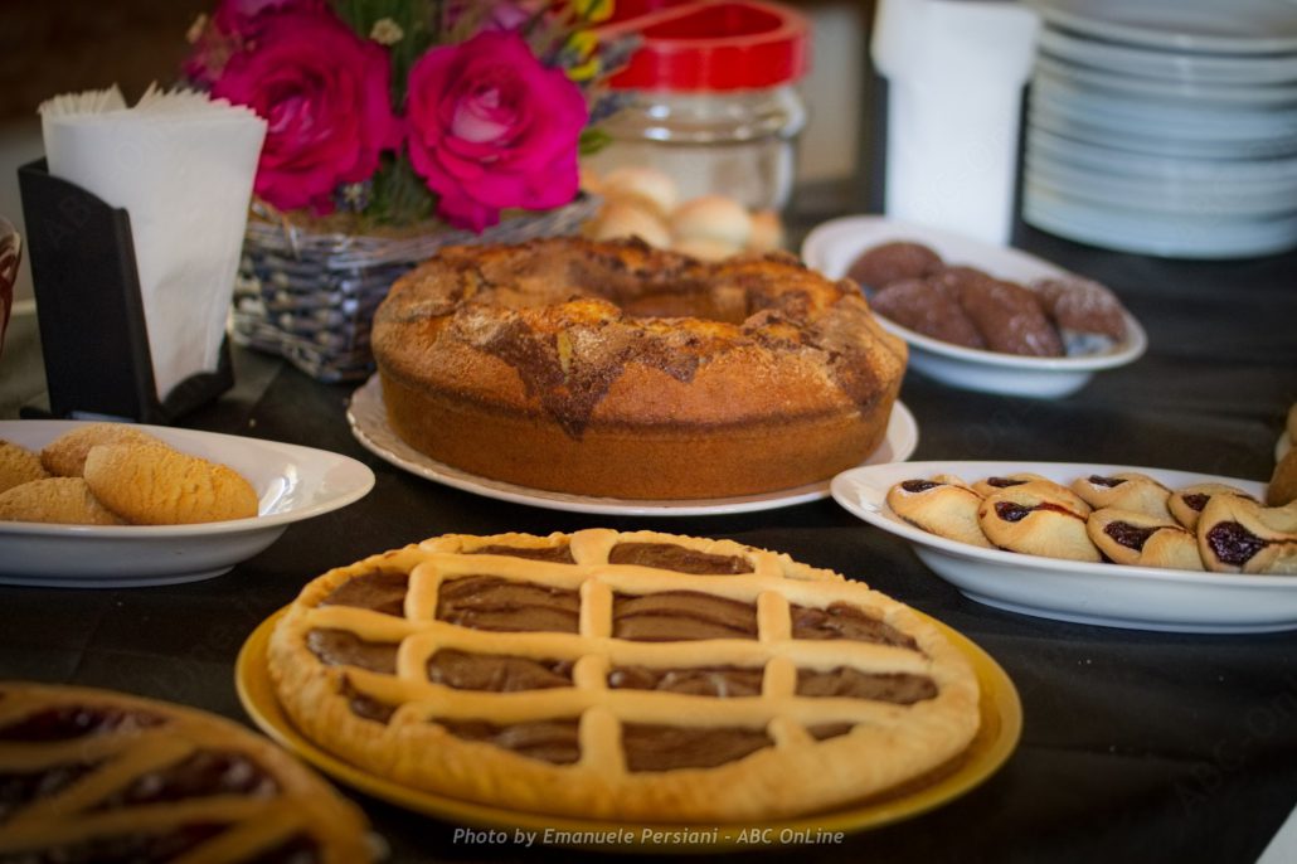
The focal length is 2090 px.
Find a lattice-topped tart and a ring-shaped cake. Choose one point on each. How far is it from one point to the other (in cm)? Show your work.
Lattice-topped tart: pixel (622, 675), depth ≈ 83.9 cm
Ring-shaped cake: pixel (634, 368), depth ≈ 102.2 cm
Difference across the image ≈ 12.9 cm
Depth difference = 102.2 − 83.9 = 18.3 cm
Straight-line distance = √(difference across the image² + depth difference²) = √(12.9² + 18.3²) = 22.4 cm
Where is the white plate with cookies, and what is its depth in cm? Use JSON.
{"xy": [962, 358], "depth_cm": 121.5}
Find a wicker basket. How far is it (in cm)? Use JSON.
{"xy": [345, 284], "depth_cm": 117.4}
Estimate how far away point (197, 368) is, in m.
1.129
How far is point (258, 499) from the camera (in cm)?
96.7
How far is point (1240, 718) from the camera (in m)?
0.901
